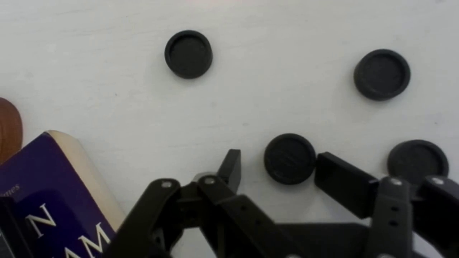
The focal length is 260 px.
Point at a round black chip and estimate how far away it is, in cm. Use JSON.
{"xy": [188, 50], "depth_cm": 17.4}
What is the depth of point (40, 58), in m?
0.190
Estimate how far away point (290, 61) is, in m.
0.172
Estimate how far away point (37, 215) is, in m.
0.141
